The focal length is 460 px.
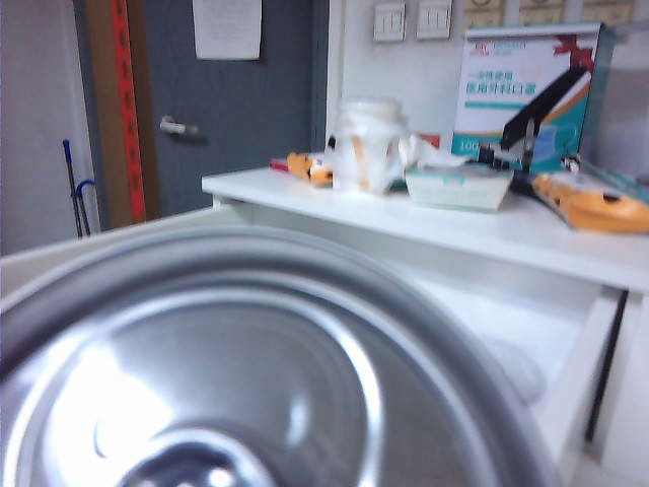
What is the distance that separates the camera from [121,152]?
6.042 ft

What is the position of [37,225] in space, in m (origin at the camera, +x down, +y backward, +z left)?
(-0.072, -2.053, 1.299)

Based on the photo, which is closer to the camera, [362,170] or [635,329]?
[635,329]

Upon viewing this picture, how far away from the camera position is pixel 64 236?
2.163 meters

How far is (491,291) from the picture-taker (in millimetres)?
544

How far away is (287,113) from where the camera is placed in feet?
4.593

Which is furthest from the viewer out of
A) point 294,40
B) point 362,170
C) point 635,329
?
point 294,40

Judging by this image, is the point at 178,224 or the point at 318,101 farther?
the point at 318,101

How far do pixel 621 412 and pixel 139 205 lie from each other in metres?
1.946

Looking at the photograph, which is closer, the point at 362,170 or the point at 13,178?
the point at 362,170

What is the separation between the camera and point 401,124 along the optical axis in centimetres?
63.0

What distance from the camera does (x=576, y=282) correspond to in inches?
19.10

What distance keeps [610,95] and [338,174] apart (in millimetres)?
674

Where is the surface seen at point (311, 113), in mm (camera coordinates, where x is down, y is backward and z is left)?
(-385, -1377, 55)

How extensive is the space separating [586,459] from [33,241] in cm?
224.7

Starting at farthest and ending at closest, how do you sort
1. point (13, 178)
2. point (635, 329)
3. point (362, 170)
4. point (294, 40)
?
point (13, 178) > point (294, 40) > point (362, 170) > point (635, 329)

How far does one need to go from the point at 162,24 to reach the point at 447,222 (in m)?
1.272

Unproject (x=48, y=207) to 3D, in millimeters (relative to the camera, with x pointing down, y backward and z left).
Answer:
(-155, -2076, 1263)

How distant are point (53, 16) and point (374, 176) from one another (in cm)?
193.2

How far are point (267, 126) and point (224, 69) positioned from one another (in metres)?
0.210

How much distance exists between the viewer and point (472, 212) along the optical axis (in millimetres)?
580

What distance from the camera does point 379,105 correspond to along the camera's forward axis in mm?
608

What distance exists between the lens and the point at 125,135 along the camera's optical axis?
1.823 m
